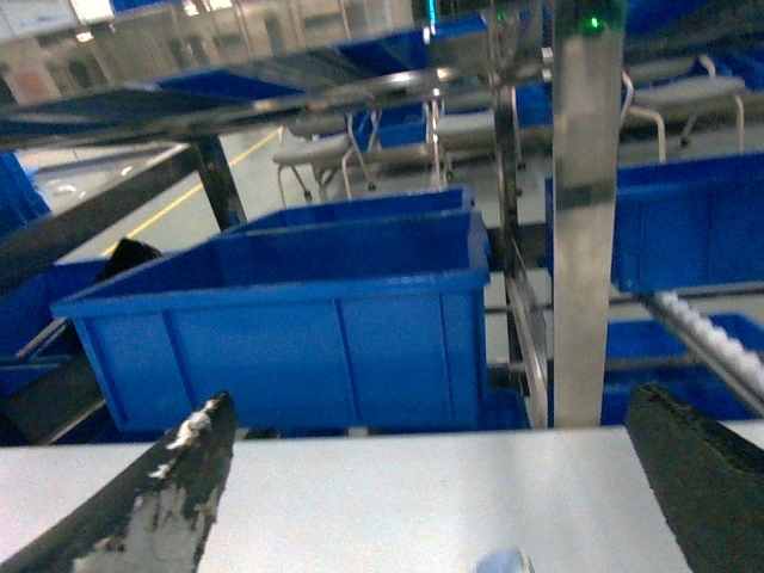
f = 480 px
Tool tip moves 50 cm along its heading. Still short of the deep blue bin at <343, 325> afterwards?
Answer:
no
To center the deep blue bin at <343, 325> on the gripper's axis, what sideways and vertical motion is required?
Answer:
5.8 cm to the left / 19.4 cm down
